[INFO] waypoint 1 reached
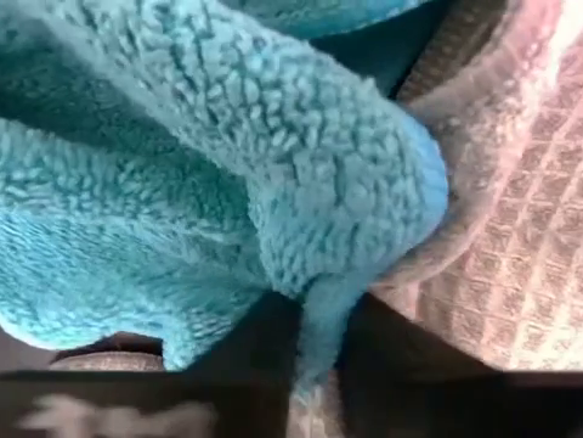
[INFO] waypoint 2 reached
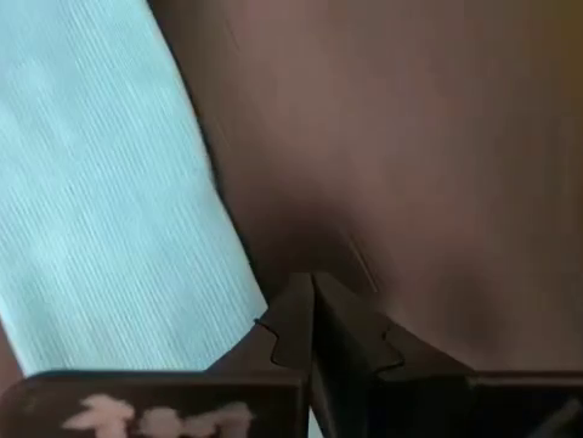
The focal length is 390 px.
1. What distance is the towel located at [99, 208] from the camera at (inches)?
4.8 inches
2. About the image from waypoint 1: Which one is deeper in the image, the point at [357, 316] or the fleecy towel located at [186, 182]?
The fleecy towel located at [186, 182]
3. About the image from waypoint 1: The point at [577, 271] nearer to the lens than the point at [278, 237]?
Nope
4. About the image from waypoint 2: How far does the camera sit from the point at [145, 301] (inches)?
4.8 inches
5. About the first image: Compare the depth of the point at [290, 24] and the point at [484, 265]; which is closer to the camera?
The point at [290, 24]
